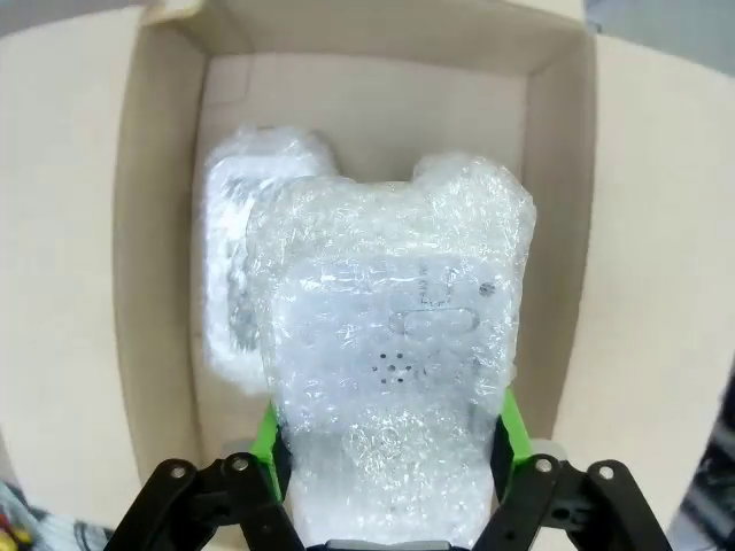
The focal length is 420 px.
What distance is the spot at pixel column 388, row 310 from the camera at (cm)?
10.4 cm

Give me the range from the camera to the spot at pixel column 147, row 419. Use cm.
24.2 cm

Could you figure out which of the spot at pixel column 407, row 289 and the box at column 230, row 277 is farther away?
the box at column 230, row 277

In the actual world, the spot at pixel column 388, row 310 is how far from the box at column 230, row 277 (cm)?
17.1 cm

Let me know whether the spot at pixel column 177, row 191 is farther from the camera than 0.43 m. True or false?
false

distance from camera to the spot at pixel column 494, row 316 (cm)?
10.7 cm

